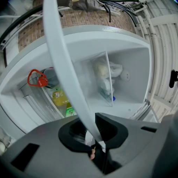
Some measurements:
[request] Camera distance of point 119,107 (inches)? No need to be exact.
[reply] 14 in.
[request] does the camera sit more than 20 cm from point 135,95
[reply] Yes
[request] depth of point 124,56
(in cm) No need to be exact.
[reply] 32 cm from the camera.
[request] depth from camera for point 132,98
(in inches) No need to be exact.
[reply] Roughly 15 in.
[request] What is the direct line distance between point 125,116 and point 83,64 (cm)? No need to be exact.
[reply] Straight line: 56 cm.
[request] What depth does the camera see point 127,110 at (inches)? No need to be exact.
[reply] Roughly 12 in.
